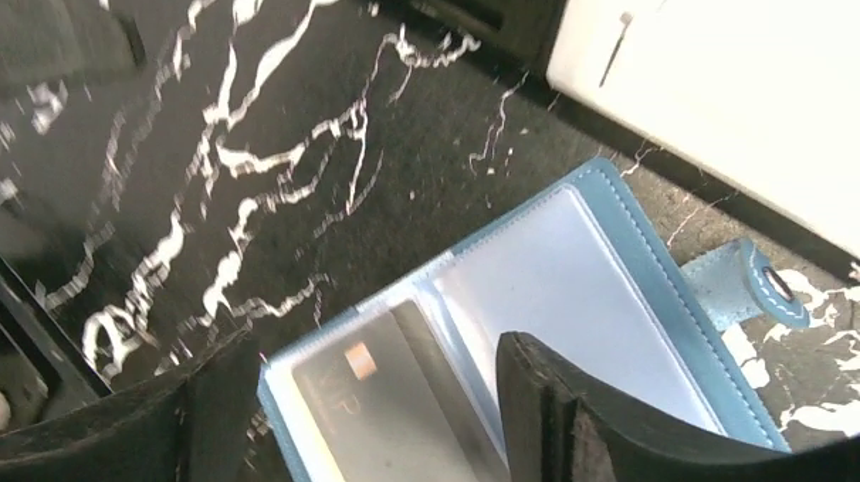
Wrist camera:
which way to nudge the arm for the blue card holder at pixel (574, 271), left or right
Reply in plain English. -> To bring the tool in line with the blue card holder, nudge it right.
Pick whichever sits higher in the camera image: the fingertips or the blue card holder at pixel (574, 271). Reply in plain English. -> The blue card holder at pixel (574, 271) is higher in the camera image.
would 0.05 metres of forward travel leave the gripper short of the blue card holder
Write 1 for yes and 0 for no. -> 0
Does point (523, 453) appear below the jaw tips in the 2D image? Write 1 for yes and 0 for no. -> 1.
